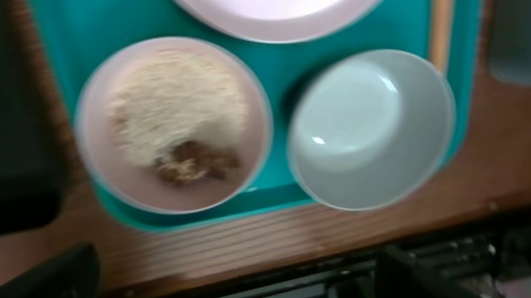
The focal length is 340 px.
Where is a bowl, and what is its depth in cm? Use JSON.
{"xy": [129, 181], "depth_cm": 24.3}
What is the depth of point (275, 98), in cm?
26.6
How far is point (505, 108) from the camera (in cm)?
29.9
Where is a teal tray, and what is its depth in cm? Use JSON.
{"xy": [104, 8], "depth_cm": 22.7}
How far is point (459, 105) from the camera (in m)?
0.28
